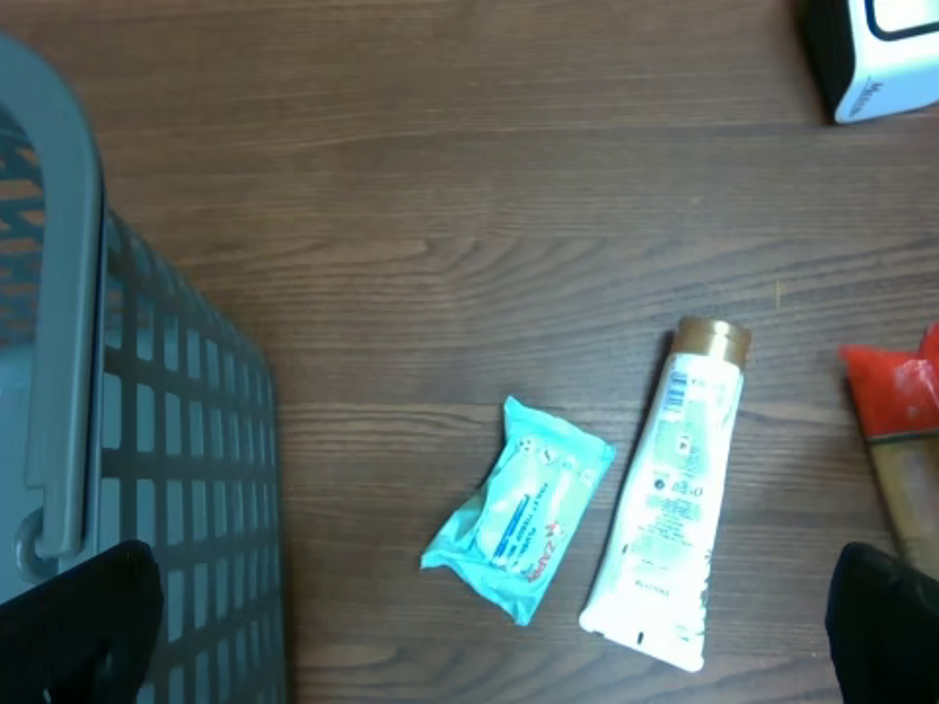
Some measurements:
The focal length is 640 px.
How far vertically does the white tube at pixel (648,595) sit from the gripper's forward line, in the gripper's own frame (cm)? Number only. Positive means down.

23.2

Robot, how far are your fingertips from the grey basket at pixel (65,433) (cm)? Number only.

13.4

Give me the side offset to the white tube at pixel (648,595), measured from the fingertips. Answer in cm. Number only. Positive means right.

10.1

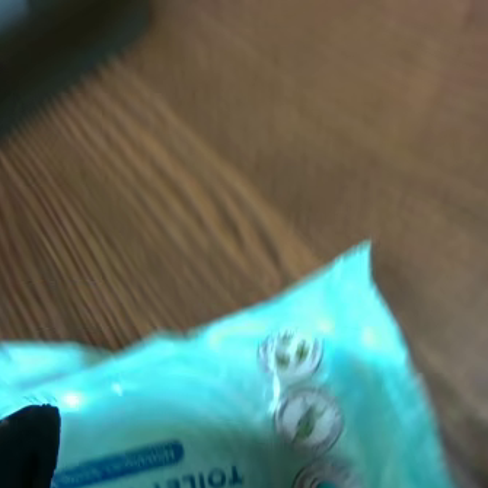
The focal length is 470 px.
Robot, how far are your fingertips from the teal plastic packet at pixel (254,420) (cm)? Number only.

1.0

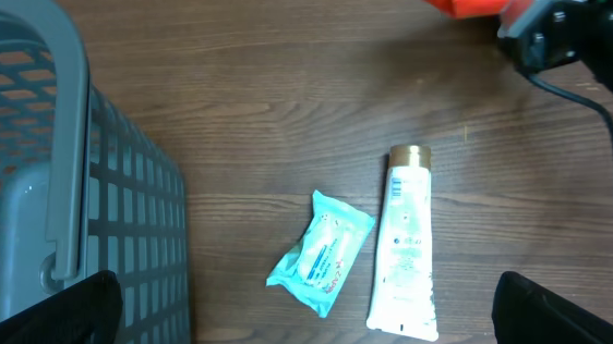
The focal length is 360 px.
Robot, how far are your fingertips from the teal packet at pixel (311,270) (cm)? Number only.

31.5

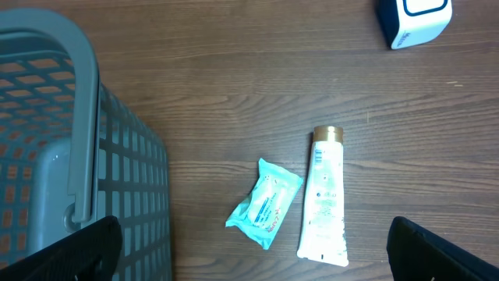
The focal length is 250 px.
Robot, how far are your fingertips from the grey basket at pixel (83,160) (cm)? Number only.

13.7

